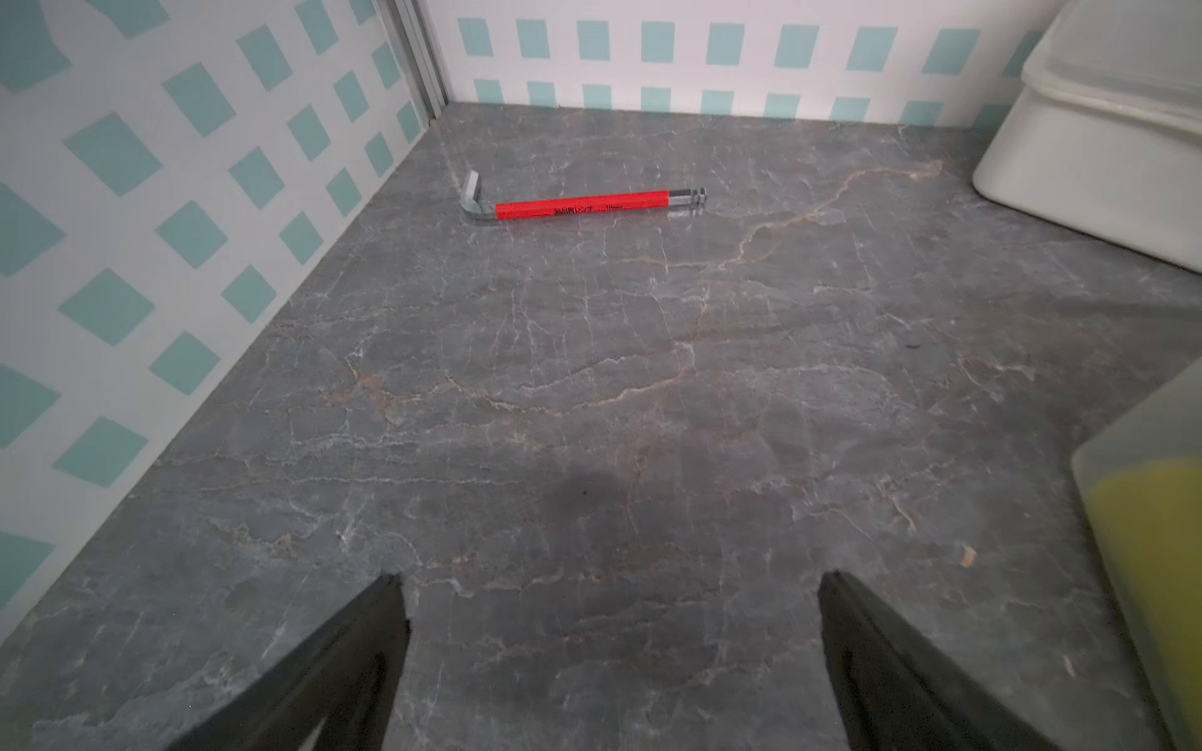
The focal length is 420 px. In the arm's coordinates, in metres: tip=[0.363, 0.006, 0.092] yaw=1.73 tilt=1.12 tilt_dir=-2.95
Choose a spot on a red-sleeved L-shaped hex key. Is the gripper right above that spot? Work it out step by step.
Red-sleeved L-shaped hex key: pixel (580, 205)
Going straight down, the gripper lands at: (618, 646)
Offset right in the image ≈ -0.023 m
Offset up in the image ≈ 0.254 m
Image right, in the arm's axes = (cos(yaw), sin(yaw)) = (cos(1.73), sin(1.73)) = (-0.159, 0.987)
Image up, in the arm's axes = (-sin(yaw), cos(yaw)) = (-0.987, -0.159)
Move = offset right × image right + offset up × image up = -0.023 × (-0.159, 0.987) + 0.254 × (-0.987, -0.159) = (-0.247, -0.063) m
Goal = tip + move = (0.363, 0.006) + (-0.247, -0.063) = (0.116, -0.057) m
Length of the move = √((-0.247)² + (-0.063)²) = 0.255 m
Lined up (within 0.02 m)? 0.255 ≥ 0.02, so no
